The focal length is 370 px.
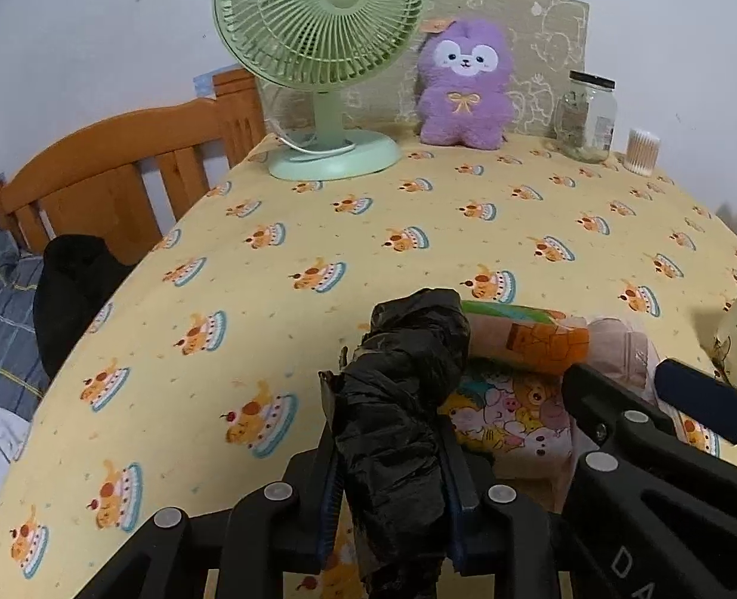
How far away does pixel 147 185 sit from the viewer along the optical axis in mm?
664

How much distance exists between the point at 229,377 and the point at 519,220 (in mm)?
270

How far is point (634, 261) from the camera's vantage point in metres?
0.25

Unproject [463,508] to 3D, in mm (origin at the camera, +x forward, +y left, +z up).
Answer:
(68, -20, -45)

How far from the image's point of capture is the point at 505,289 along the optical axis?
23.3 cm

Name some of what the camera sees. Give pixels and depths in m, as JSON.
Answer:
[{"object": "crumpled black plastic bag", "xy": [400, 418], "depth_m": 0.093}]

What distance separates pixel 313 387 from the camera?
0.18 metres

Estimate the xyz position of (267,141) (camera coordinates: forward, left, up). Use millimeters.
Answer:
(578, 175, 275)

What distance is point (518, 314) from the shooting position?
13.8 centimetres

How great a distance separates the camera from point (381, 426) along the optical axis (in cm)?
9.1

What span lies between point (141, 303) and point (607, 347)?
0.993ft

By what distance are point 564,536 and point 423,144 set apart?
0.53 metres

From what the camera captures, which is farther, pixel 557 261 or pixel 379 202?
pixel 379 202

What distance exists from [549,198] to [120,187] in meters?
0.80

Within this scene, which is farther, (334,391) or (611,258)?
(611,258)

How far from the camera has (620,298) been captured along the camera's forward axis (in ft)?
0.72

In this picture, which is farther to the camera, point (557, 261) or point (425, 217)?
point (425, 217)

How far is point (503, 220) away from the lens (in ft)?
1.01
